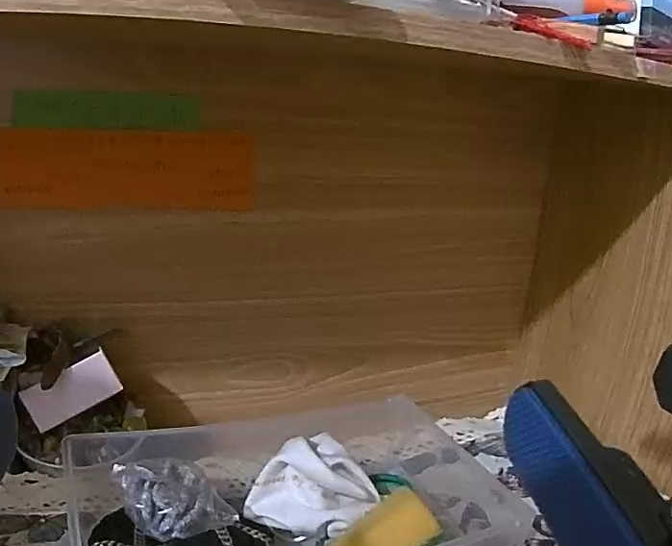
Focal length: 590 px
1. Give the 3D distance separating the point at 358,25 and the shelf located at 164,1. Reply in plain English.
Straight-line distance, the point at 358,25 to the shelf located at 164,1: 85mm.
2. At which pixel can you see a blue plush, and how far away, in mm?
I can't see the blue plush here.
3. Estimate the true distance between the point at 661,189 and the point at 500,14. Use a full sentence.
The Euclidean distance from the point at 661,189 to the point at 500,14 measures 273mm.
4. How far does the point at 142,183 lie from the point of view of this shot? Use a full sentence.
The depth of the point at 142,183 is 435mm.
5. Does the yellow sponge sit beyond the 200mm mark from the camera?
Yes.
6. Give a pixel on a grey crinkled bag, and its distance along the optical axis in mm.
164,487, 319mm
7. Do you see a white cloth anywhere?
Yes.
